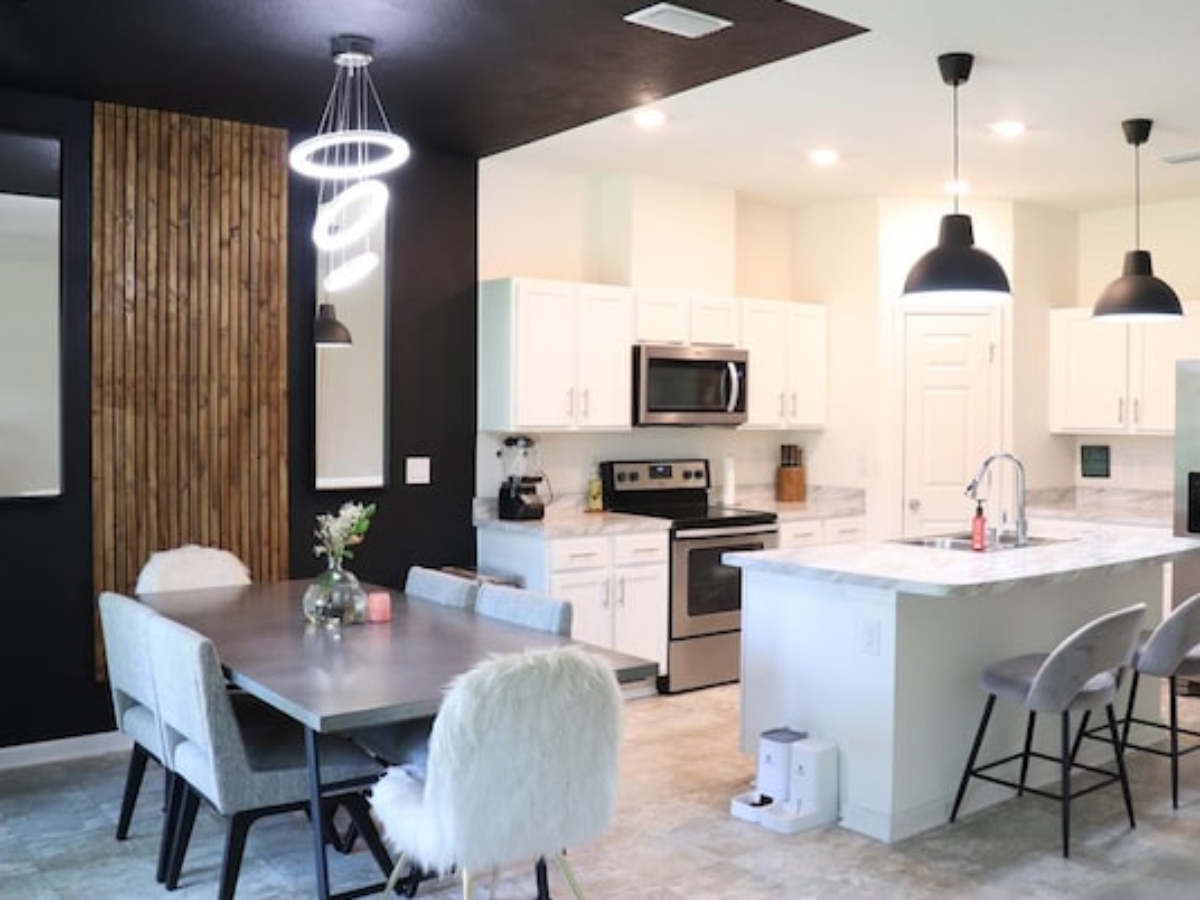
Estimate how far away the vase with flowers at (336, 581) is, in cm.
361.1
